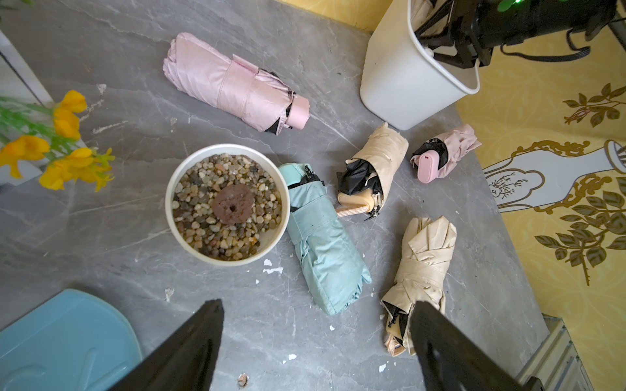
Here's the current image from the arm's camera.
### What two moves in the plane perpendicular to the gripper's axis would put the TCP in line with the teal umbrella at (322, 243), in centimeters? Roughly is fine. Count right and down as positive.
(1, 7)

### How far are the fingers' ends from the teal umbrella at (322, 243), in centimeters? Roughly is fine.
14

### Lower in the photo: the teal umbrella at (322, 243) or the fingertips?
the fingertips

